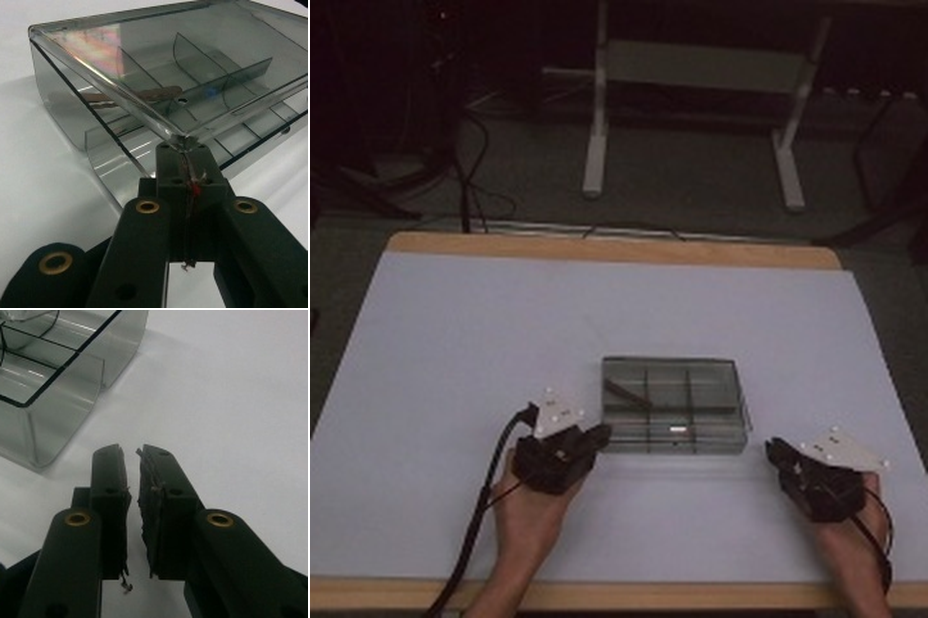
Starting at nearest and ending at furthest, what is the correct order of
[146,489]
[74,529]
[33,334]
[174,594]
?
[74,529] → [146,489] → [174,594] → [33,334]

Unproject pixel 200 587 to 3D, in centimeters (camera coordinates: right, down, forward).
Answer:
(1.0, 2.8, 7.4)

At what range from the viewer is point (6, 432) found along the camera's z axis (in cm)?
10.9

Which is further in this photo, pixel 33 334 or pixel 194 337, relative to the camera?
pixel 194 337

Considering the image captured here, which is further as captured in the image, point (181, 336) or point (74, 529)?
point (181, 336)

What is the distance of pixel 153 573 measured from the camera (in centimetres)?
8.4

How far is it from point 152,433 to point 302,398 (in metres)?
0.10

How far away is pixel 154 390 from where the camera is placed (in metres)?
0.18

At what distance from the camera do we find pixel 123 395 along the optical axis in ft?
0.57

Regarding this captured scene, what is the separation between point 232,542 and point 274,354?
196 mm

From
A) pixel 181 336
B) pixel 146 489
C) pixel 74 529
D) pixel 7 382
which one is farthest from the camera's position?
pixel 181 336

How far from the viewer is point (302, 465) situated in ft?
0.54

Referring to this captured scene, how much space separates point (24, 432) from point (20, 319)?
3.93 inches

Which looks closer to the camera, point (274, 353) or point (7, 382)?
point (7, 382)

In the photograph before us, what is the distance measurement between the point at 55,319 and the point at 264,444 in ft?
0.50

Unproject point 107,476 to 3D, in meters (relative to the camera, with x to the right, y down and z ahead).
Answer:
(-0.013, 0.003, 0.083)

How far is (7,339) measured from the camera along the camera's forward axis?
17.7cm

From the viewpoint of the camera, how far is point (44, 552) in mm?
58

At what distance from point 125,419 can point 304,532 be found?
3.75 inches

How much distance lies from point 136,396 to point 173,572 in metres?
0.11

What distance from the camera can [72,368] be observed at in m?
0.11

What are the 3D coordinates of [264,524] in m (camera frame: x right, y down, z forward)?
(0.046, 0.025, 0.140)

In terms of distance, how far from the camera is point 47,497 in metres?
0.12
